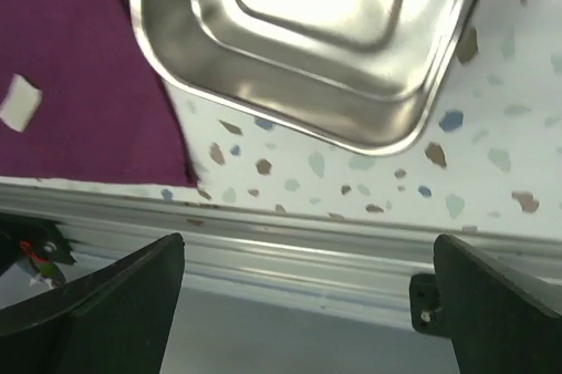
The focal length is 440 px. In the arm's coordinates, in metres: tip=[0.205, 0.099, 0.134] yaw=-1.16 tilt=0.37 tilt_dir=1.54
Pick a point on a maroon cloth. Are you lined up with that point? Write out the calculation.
Maroon cloth: at (43, 18)
Going straight down, the gripper lands at: (387, 73)
Error right in the image ~ -0.245 m
Error up in the image ~ 0.002 m
Image right, in the arm's axes = (cos(yaw), sin(yaw)) = (cos(-1.16), sin(-1.16)) = (0.399, -0.917)
Image up, in the arm's axes = (-sin(yaw), cos(yaw)) = (0.917, 0.399)
Move = error right * image right + error up * image up = -0.245 * (0.399, -0.917) + 0.002 * (0.917, 0.399) = (-0.096, 0.225) m
Target = tip + move = (0.205, 0.099) + (-0.096, 0.225) = (0.109, 0.324) m
Length of the move = sqrt((-0.096)**2 + 0.225**2) = 0.245 m
Lined up (within 0.02 m)? 0.245 >= 0.02, so no
